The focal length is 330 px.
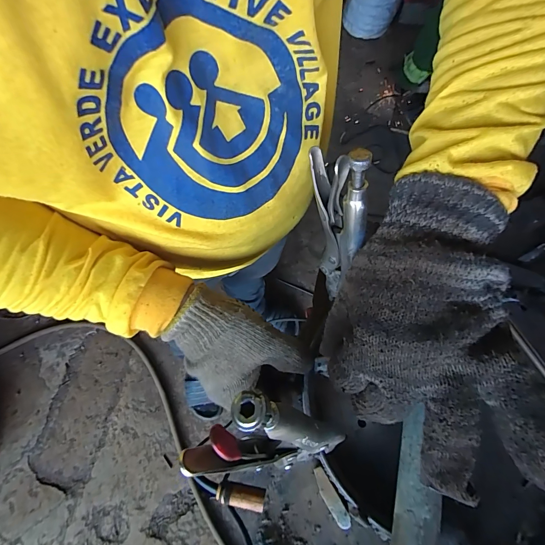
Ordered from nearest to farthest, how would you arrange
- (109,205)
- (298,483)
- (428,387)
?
(428,387)
(109,205)
(298,483)

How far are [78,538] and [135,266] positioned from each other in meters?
1.069

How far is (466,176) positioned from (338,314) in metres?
0.123

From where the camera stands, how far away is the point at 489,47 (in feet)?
0.673

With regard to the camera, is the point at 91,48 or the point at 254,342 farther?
the point at 254,342

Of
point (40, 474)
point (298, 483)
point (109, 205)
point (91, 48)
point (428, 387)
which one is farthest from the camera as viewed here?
point (40, 474)

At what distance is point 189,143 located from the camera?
0.215 m

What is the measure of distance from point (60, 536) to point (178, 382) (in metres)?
0.491

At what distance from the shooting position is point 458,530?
0.278m

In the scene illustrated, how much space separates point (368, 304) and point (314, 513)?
0.192m

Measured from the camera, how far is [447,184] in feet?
0.655

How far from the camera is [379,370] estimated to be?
20.4cm

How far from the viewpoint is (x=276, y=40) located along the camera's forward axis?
0.656ft

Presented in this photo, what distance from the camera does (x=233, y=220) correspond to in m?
0.274

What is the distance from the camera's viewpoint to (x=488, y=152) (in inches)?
7.97

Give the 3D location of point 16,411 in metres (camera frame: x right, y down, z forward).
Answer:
(-0.806, 0.437, 1.040)

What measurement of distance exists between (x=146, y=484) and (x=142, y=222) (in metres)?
1.014

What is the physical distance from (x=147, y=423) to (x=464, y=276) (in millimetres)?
1103

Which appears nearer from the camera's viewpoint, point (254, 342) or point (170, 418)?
point (254, 342)

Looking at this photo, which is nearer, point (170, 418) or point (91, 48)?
point (91, 48)

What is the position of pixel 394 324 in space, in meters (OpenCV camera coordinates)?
(0.072, 0.031, 0.197)

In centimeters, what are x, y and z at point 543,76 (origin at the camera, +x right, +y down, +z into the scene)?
(16.0, -11.6, 19.6)

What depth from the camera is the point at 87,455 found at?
3.302ft
